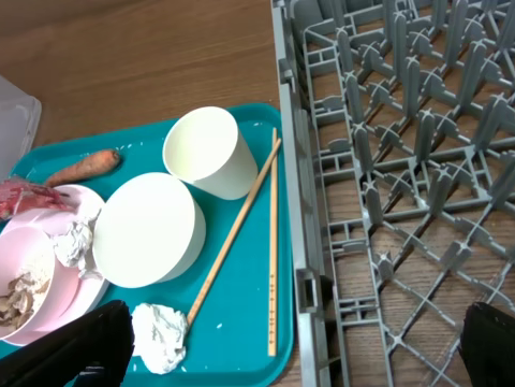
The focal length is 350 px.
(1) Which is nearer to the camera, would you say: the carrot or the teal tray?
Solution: The teal tray is closer.
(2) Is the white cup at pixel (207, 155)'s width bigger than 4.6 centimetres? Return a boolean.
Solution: True
